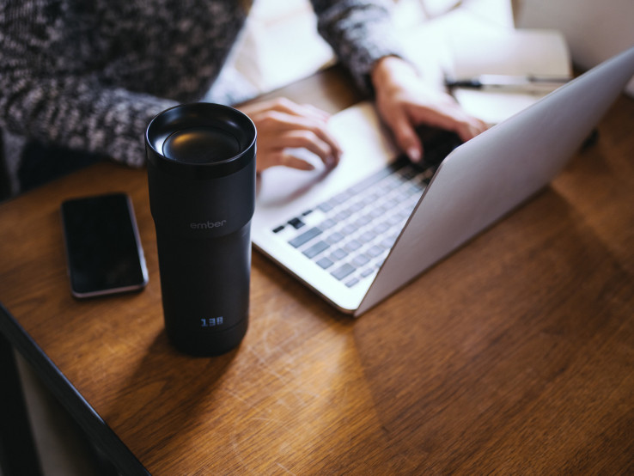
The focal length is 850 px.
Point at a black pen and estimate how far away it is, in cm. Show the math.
Position in the image: (508, 82)
Edge pixels: (445, 82), (570, 78)
Size in pixels = sqrt((570 - 445)^2 + (82 - 78)^2) = 125 px
Real size ≈ 14.7 cm
Distance = focal length * real size / size in pixels = 850 * 14.7 / 125 = 100.0 cm
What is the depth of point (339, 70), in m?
1.02
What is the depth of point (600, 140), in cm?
97.7
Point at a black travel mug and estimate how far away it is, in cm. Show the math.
Position in the image: (204, 222)
Edge pixels: (200, 102), (207, 355)
Size in pixels = sqrt((207 - 200)^2 + (355 - 102)^2) = 253 px
Real size ≈ 18.5 cm
Distance = focal length * real size / size in pixels = 850 * 18.5 / 253 = 62.2 cm
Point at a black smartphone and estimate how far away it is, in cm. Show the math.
Position in the image: (102, 246)
Edge pixels: (92, 197), (112, 293)
Size in pixels = sqrt((112 - 92)^2 + (293 - 197)^2) = 98 px
Real size ≈ 8.9 cm
Distance = focal length * real size / size in pixels = 850 * 8.9 / 98 = 77.2 cm
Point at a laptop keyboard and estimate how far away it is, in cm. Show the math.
Position in the image: (358, 222)
Edge pixels: (307, 257), (434, 167)
Size in pixels = sqrt((434 - 307)^2 + (257 - 167)^2) = 156 px
Real size ≈ 14.8 cm
Distance = focal length * real size / size in pixels = 850 * 14.8 / 156 = 80.6 cm
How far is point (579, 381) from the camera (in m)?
0.73
